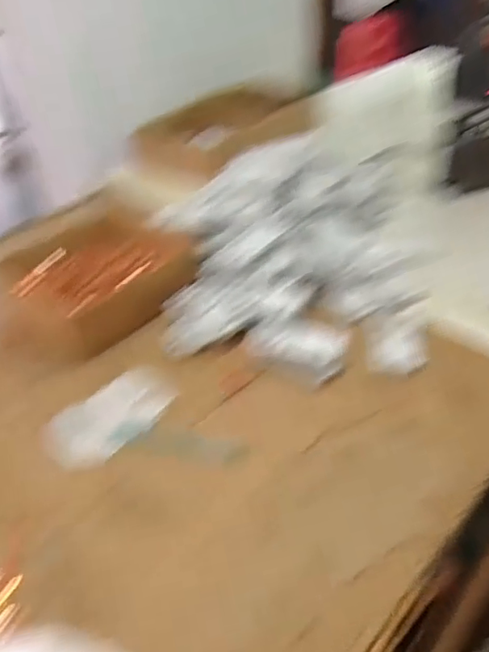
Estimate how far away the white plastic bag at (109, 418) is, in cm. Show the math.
Opposite edges: (51, 457), (168, 382)
True size: about 14.0 cm
Size in the image = sqrt((168 - 51)^2 + (457 - 382)^2) = 139 px
Focal length: about 560 px
Depth = focal length * true size / size in the image = 560 * 14.0 / 139 = 56.4 cm
